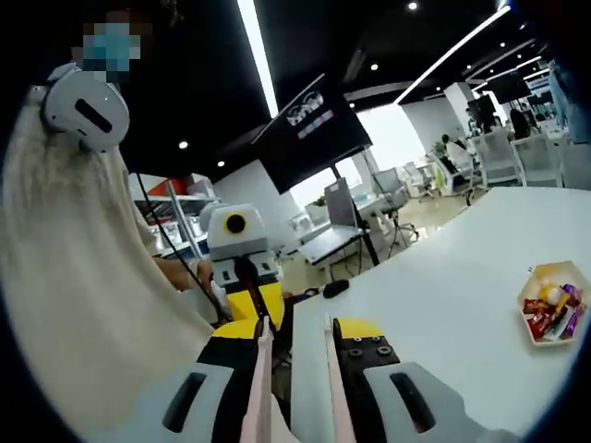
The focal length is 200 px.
Seen from the camera, the tabletop @ 443,286 lies at a depth of 0.38 metres.
The extra depth of the point at 246,197 over the point at 271,84 is 2.82 metres.
In camera coordinates, the point at 297,341 has a depth of 0.47 metres.
Of the point at 393,238 and the point at 404,162, the one farther from the camera is the point at 404,162.
The real-world distance between the point at 404,162 and the tabletop @ 443,286 is approximately 5.08 metres.
From the camera's viewpoint, the closer of the point at 195,247 and the point at 276,225 is the point at 195,247.
Going straight from the point at 246,197 to the point at 195,247 covers 3.00 metres.
